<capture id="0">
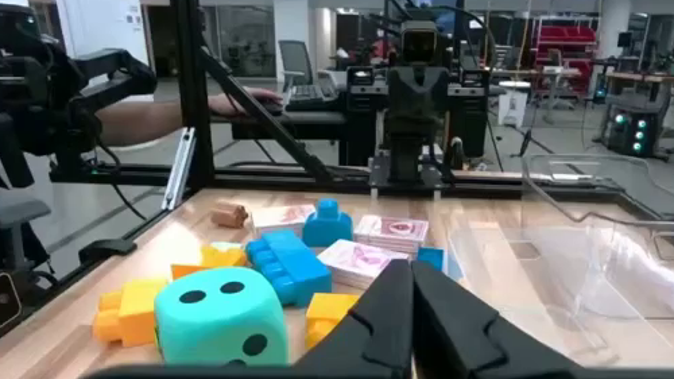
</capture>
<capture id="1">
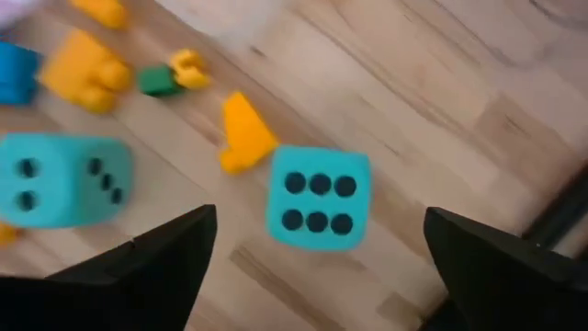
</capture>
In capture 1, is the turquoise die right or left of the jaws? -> left
